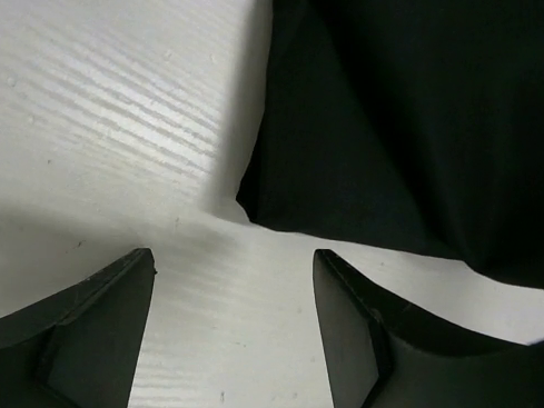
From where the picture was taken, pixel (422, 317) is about 0.088 metres away.
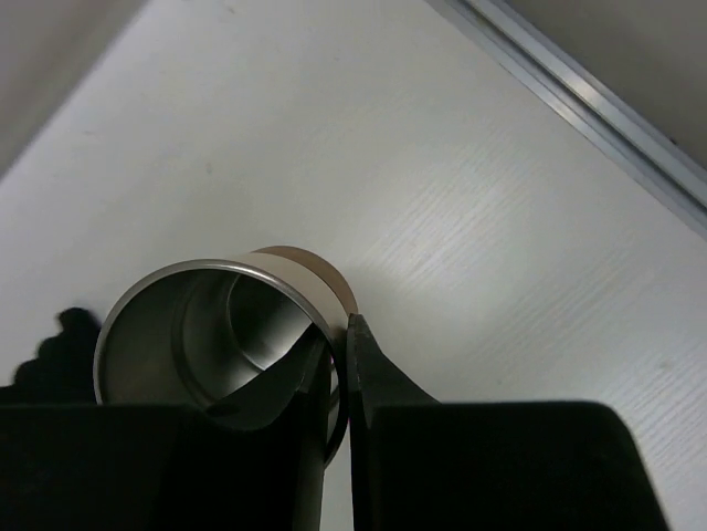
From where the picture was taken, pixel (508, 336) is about 0.271 metres away.
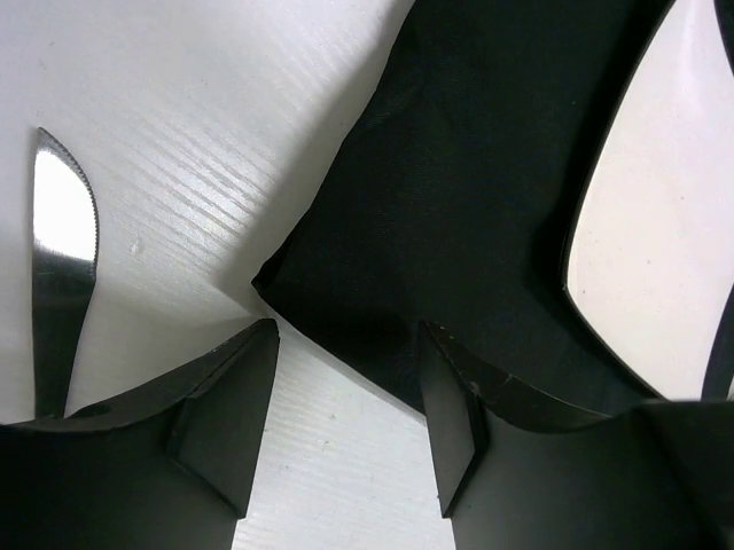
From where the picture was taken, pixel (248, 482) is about 0.115 metres away.
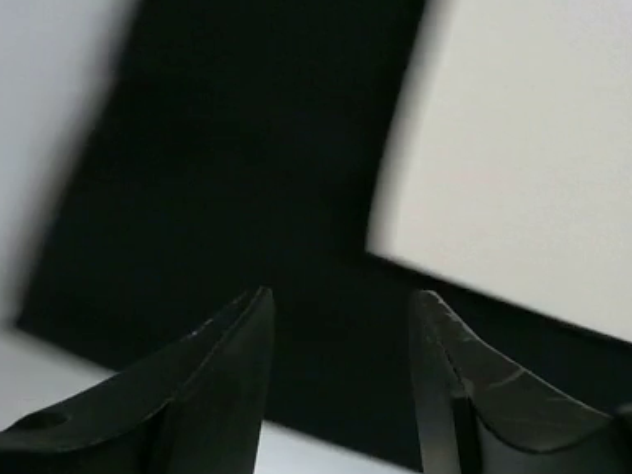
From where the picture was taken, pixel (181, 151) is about 0.261 metres away.
